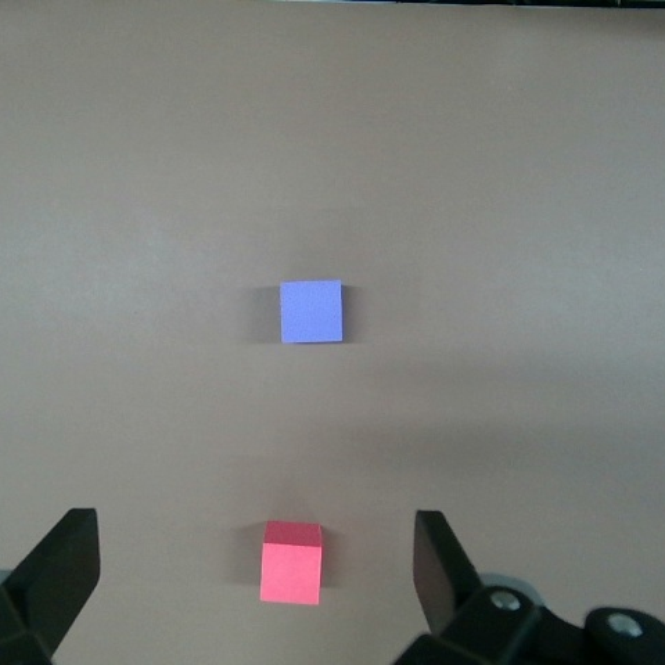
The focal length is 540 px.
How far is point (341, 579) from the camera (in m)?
0.61
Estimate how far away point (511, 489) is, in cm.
59.7
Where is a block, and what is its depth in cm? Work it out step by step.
Pixel: (293, 543)
Edge pixels: (289, 603), (294, 523)
Size in the image = sqrt((294 - 289)^2 + (603 - 523)^2) = 80 px
Physical size: about 8.0 cm
Depth = focal length * physical size / size in the image = 540 * 8.0 / 80 = 54.0 cm
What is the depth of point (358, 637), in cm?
60.9
